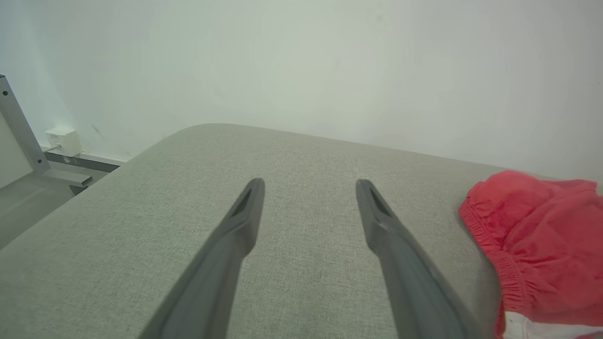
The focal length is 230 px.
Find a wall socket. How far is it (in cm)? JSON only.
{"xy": [63, 140], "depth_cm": 77.1}
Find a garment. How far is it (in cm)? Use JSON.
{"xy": [541, 249], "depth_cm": 19.0}
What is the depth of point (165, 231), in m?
0.240
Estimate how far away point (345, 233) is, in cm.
25.2
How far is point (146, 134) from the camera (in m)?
0.756
